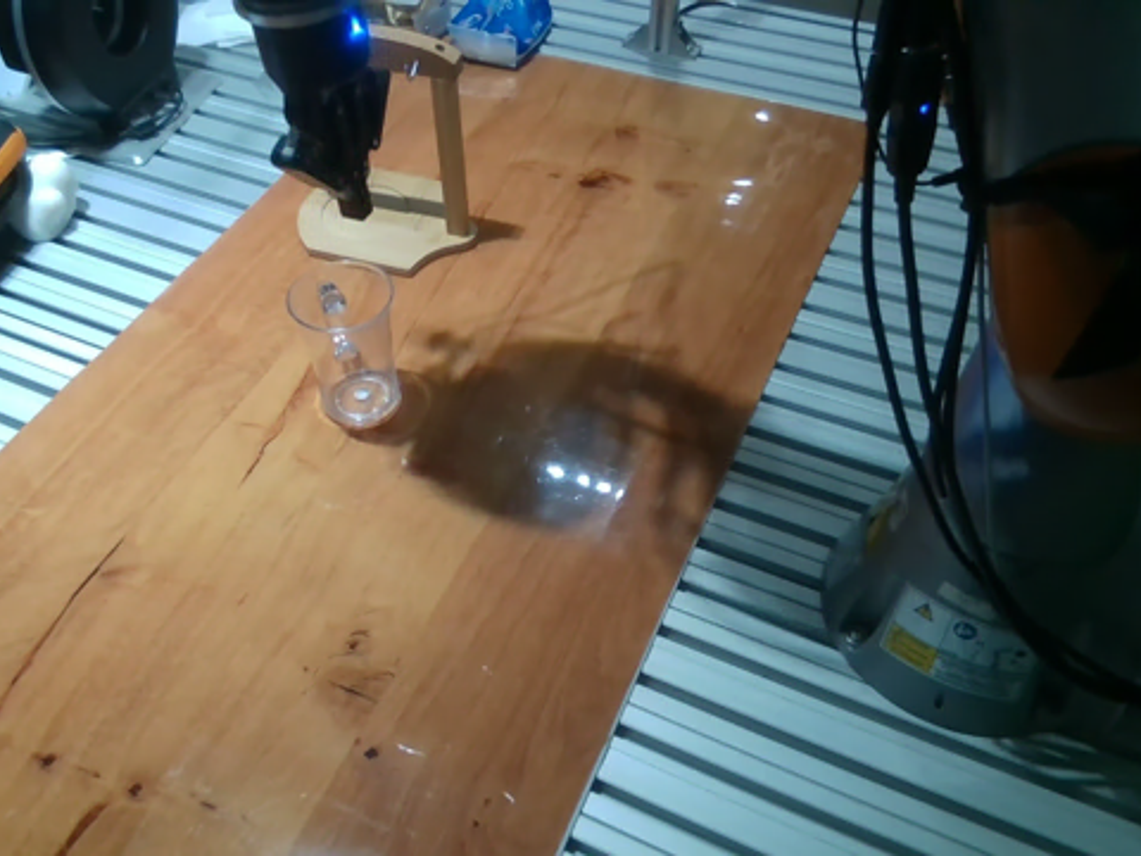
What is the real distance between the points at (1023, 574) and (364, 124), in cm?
53.2
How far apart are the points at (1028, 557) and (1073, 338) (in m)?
0.208
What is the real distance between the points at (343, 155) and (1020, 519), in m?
0.507
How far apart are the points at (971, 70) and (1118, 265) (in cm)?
11.1
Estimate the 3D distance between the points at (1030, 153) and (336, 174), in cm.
46.7
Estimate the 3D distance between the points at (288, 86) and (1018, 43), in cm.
45.0
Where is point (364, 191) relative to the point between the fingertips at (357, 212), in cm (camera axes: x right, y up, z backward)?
0.7, 1.3, 1.5
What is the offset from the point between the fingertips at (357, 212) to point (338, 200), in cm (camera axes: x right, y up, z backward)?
-1.1, 0.4, 2.5
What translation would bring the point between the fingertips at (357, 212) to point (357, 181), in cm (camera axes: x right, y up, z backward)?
0.4, 1.7, 3.0
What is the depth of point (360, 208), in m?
0.827
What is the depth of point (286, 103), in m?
0.740
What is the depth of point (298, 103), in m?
0.735
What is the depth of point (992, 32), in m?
0.479
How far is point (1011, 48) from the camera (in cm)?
47.4
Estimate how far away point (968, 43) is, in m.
0.498
